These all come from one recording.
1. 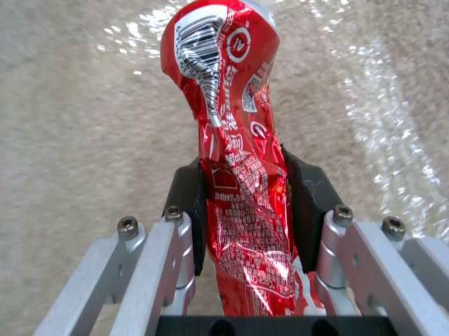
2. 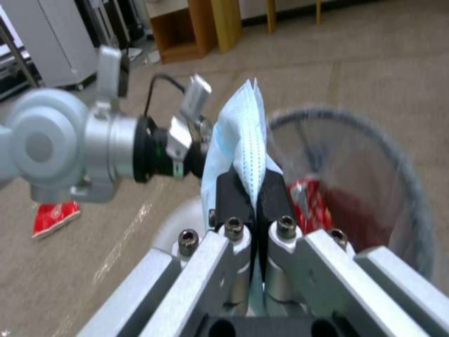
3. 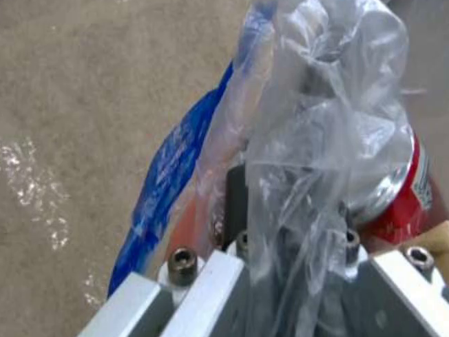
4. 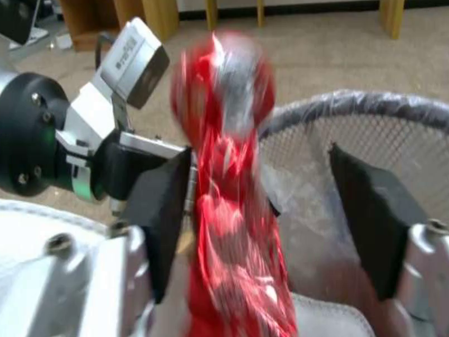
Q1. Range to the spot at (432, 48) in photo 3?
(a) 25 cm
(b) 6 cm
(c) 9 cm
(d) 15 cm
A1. d

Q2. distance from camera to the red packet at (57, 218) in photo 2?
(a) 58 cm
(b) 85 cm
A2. b

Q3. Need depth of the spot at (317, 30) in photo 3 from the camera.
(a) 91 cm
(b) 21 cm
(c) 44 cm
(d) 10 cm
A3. d

